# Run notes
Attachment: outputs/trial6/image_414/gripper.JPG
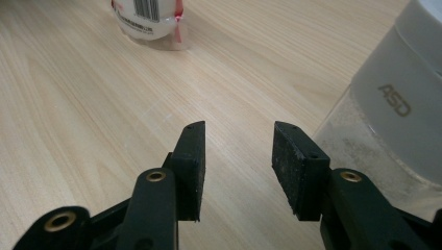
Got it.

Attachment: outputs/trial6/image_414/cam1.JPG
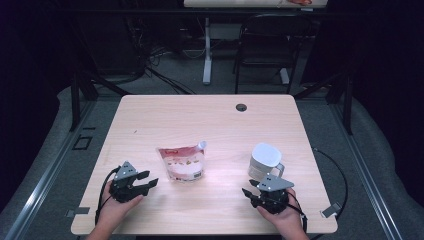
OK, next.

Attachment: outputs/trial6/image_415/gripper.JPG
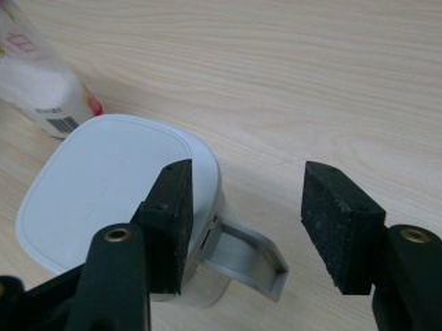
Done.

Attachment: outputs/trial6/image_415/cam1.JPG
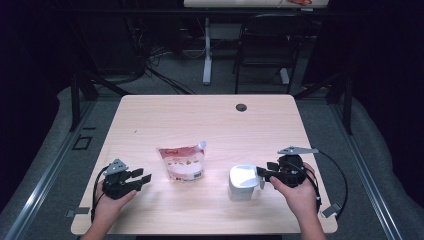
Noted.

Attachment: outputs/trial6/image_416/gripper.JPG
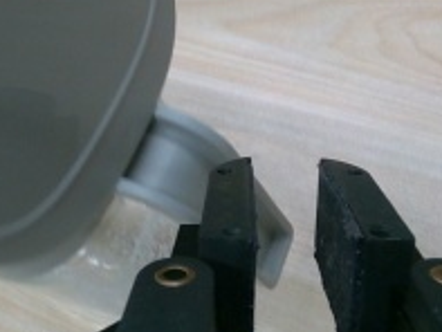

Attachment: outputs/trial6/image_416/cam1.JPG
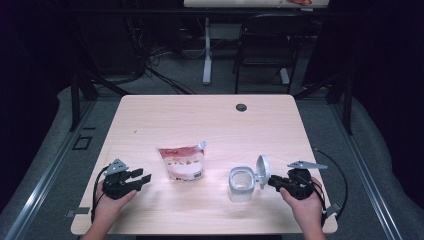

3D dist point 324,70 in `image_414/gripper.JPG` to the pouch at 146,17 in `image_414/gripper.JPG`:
19 centimetres
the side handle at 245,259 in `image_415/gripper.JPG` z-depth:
13 centimetres
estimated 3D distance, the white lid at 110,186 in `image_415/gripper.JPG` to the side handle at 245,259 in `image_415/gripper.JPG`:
7 centimetres
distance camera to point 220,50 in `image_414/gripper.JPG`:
25 centimetres
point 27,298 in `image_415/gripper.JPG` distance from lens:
6 centimetres
